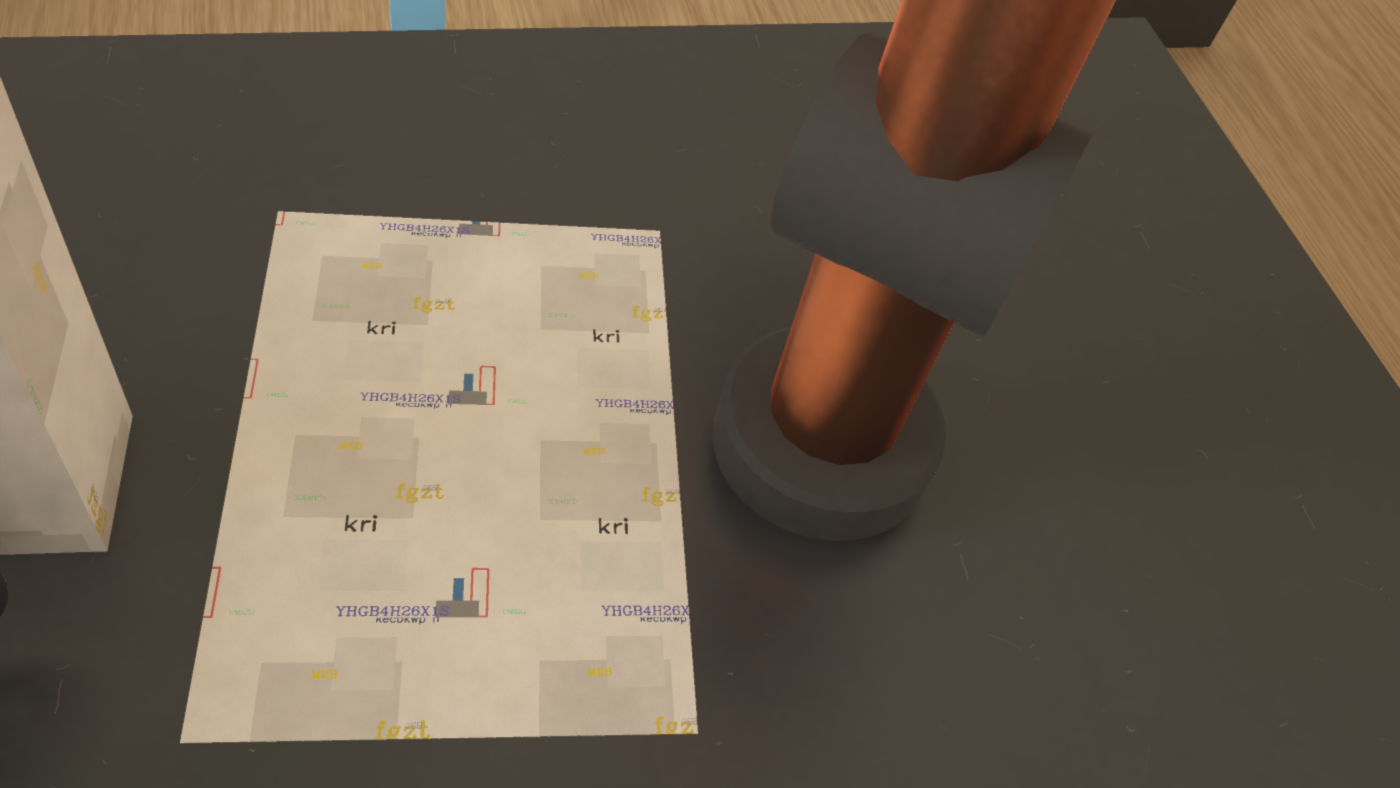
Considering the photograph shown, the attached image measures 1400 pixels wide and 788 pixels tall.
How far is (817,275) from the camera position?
50.1cm

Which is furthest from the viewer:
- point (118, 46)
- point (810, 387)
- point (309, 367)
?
point (118, 46)

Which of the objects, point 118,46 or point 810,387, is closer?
point 810,387

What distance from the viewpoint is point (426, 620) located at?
0.53 metres

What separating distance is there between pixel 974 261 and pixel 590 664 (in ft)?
0.79

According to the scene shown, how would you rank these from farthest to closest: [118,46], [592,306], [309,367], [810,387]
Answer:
[118,46]
[592,306]
[309,367]
[810,387]

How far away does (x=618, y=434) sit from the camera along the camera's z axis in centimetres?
60.0

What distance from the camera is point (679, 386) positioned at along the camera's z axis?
0.62 meters

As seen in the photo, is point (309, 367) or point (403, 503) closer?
point (403, 503)

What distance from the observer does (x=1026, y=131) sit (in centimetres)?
41.2

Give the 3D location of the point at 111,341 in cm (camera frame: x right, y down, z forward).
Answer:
(-28.9, -2.6, 58.8)

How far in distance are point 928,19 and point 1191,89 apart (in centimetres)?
54.1

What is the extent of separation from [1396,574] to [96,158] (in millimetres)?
728

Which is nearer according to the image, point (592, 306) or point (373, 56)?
point (592, 306)

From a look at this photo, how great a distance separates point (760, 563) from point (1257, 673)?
24.4 cm

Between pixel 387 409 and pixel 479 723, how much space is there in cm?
16.8

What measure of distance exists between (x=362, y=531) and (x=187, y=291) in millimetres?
171

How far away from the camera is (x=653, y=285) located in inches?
26.11

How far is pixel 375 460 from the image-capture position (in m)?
0.57

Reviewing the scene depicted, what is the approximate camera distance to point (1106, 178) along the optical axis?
778 millimetres

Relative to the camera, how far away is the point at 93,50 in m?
0.71

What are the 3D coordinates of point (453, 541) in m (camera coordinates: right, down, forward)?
(-0.113, 0.068, 0.551)

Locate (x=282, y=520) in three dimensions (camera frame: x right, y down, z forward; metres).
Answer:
(-0.190, 0.057, 0.545)
